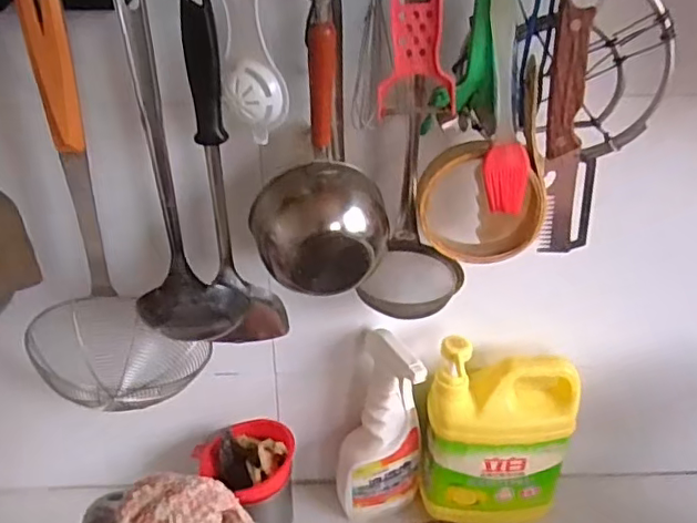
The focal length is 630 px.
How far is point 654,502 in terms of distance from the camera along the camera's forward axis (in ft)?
2.397

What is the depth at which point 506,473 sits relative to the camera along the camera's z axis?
25.87 inches

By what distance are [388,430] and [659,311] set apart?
432mm

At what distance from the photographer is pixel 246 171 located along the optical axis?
54.6 cm

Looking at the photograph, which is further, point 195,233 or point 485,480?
point 485,480

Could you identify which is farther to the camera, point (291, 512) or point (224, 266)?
point (291, 512)

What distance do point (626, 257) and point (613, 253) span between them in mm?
17

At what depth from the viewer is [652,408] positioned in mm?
863

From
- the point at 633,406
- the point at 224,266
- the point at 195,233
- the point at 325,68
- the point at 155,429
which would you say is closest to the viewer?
the point at 325,68

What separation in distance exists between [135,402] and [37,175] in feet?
0.735

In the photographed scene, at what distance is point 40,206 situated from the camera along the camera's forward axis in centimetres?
55.5

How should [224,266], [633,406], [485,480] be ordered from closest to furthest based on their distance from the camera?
[224,266] → [485,480] → [633,406]

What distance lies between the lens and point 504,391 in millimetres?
628

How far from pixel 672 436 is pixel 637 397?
2.49 inches

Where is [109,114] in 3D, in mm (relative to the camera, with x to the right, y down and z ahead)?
(-198, -121, 510)

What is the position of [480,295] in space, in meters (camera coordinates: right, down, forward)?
(0.194, 0.050, 0.938)

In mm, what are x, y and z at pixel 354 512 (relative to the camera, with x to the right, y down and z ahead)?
(6, 286, 710)

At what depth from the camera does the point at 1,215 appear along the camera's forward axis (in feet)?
1.555

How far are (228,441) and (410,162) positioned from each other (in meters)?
0.372

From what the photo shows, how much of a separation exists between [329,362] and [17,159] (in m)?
0.361

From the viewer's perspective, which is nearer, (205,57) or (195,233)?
(205,57)

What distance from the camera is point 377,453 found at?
2.205 ft

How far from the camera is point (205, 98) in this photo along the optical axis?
1.453ft
